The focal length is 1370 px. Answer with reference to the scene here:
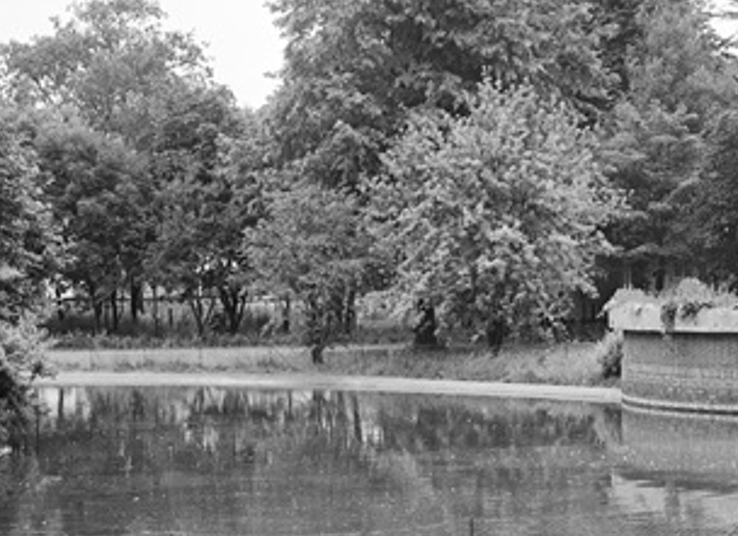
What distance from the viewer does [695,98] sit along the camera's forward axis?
156ft

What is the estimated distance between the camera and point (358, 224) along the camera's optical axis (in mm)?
41313

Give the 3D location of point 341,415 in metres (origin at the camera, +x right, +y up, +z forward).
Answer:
(-0.64, -3.34, 31.07)

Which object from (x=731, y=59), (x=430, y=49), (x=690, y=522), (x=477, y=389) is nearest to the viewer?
(x=690, y=522)

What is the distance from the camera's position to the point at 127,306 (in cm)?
7430

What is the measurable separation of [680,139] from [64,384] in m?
21.1

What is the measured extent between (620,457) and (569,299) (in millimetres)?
18946

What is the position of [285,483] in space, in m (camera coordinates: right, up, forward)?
(-1.24, -3.19, 20.31)

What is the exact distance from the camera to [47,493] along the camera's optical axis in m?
19.9

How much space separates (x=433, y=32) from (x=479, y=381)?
1139 cm

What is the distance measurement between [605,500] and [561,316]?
21878 millimetres

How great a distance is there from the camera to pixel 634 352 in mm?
31558

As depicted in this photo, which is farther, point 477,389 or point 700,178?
point 700,178

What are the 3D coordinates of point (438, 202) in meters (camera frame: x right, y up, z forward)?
(1.86, 1.77, 37.01)

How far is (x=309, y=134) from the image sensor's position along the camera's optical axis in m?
43.4

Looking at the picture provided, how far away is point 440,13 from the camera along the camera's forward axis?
4224cm

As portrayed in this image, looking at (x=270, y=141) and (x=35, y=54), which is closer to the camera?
(x=270, y=141)

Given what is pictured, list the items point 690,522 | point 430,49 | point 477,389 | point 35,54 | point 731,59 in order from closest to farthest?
1. point 690,522
2. point 477,389
3. point 430,49
4. point 731,59
5. point 35,54

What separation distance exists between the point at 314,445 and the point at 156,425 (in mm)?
5368

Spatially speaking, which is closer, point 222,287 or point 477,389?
point 477,389

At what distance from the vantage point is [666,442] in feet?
79.8

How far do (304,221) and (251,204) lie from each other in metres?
8.24

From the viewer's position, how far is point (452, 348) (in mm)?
41061
